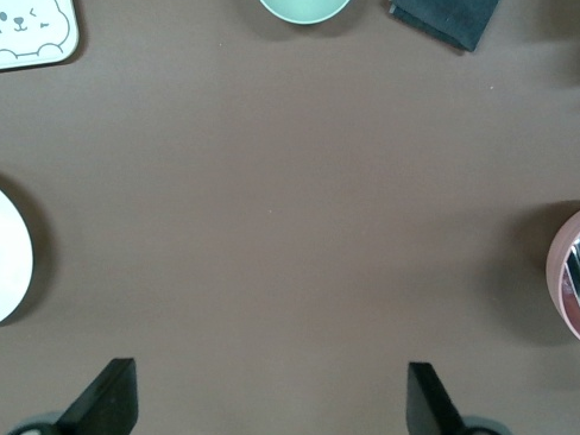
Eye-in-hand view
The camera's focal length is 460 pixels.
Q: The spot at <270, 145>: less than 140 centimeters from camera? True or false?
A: true
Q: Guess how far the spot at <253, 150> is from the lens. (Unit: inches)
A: It's 23 inches away.
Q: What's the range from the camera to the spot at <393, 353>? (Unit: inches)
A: Depth: 25 inches.
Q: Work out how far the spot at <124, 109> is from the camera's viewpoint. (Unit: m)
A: It's roughly 0.57 meters from the lens.
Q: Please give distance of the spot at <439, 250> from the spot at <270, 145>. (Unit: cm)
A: roughly 26 centimeters
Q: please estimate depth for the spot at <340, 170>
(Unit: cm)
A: Close to 58 centimeters.
